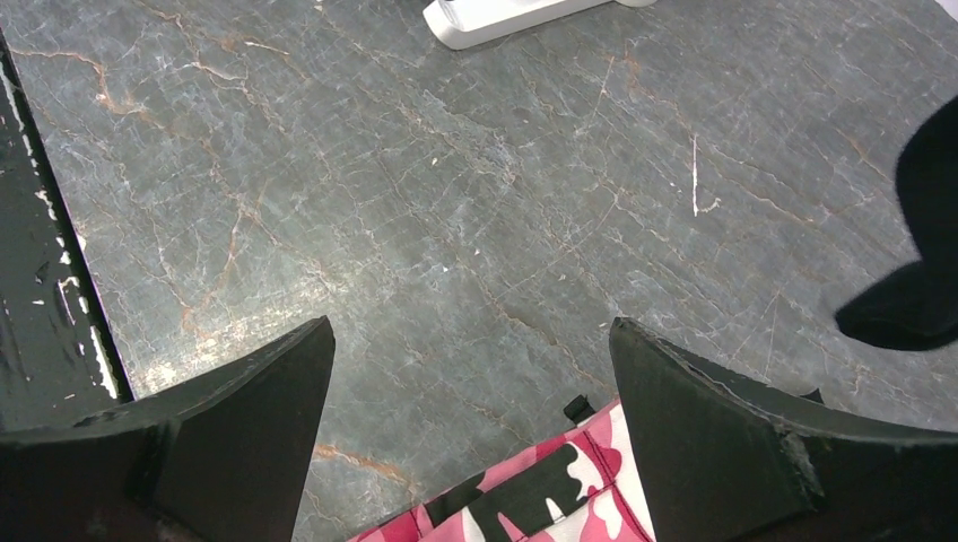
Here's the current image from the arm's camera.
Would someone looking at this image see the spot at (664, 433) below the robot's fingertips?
yes
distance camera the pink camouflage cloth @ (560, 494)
9.5 inches
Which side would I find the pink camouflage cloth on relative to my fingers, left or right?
right
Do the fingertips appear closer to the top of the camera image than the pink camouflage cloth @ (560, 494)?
yes
